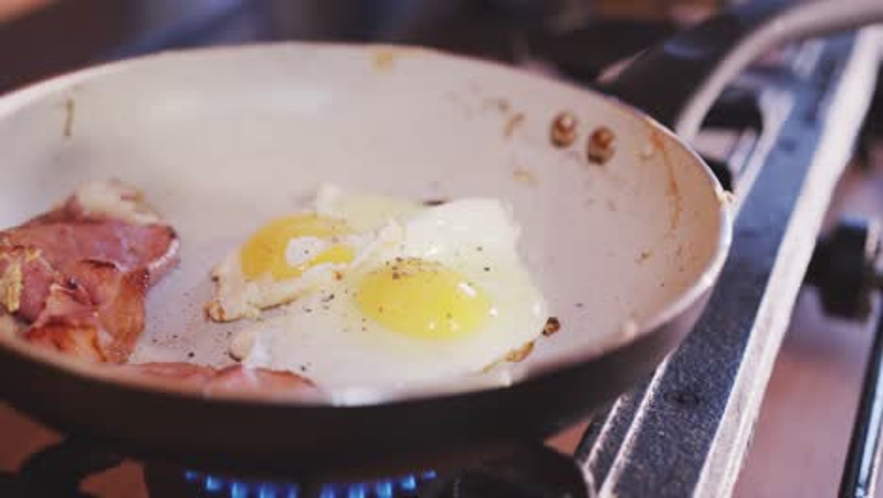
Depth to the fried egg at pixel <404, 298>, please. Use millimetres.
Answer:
411 millimeters
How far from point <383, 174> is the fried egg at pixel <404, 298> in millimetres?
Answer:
89 millimeters
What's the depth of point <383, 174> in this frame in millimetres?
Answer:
489 millimeters
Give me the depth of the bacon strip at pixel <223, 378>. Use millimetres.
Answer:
352 millimeters
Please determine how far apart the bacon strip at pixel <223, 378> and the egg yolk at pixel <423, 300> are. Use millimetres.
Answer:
79 millimeters
